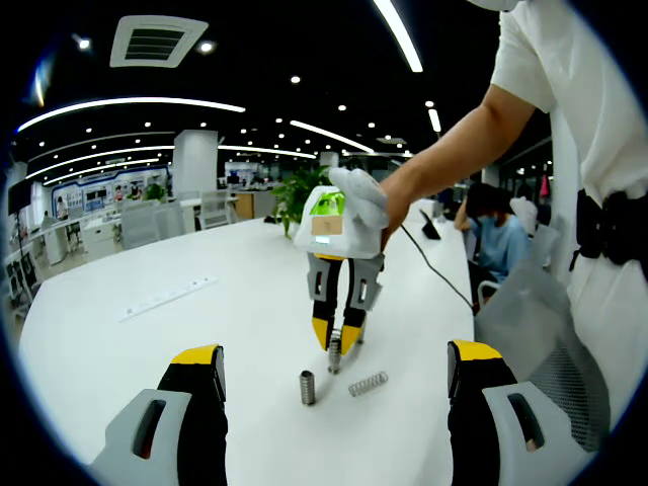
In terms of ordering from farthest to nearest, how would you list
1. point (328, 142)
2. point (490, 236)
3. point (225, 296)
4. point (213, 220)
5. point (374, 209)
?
1. point (328, 142)
2. point (213, 220)
3. point (490, 236)
4. point (225, 296)
5. point (374, 209)

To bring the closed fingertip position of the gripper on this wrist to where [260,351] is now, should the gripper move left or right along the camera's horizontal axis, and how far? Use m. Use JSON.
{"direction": "left", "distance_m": 0.113}

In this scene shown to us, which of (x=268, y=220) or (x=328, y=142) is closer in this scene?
(x=268, y=220)

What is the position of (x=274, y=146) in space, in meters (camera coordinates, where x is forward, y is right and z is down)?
(5.673, -1.695, -2.965)

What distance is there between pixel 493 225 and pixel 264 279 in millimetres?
1182

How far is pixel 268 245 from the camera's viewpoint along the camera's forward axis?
2.575 feet

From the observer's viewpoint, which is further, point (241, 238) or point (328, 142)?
point (328, 142)

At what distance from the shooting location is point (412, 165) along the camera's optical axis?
0.797 feet

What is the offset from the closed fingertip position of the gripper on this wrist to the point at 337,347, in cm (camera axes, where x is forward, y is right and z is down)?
(12.8, 0.3, 6.5)

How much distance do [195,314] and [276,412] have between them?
10.52 inches

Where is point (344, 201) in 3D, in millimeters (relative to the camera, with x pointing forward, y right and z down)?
(163, 9, -35)

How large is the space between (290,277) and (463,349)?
0.49 metres

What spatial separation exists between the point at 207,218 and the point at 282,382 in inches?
115.60

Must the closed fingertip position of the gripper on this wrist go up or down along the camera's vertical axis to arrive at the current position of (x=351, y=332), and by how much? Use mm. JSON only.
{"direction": "down", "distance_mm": 39}

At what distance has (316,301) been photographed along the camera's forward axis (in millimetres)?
243

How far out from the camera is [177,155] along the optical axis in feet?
13.38

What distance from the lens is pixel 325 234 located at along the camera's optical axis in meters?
0.16

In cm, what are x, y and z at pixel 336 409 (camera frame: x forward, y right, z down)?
(20.0, 0.5, 19.1)

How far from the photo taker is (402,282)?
529 mm

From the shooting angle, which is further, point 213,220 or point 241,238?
point 213,220

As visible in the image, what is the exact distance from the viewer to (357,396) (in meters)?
0.22

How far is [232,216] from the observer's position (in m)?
3.07

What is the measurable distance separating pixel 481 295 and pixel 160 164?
7.28m

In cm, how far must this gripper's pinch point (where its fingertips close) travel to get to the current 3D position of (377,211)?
9.8

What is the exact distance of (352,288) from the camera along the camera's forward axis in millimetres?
234

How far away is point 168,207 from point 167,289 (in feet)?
3.26

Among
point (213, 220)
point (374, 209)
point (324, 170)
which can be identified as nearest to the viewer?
point (374, 209)
